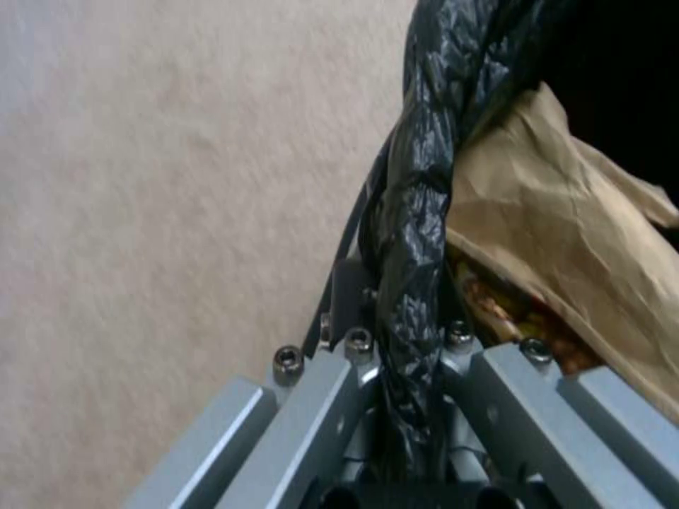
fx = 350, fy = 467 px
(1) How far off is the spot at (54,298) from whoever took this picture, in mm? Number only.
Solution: 365
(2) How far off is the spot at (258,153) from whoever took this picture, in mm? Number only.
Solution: 436
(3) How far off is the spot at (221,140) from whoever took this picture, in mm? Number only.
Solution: 446
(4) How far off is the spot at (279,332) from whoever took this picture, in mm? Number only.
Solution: 346
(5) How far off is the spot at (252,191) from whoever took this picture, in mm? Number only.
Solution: 414
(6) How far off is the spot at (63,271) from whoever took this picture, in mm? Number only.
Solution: 377
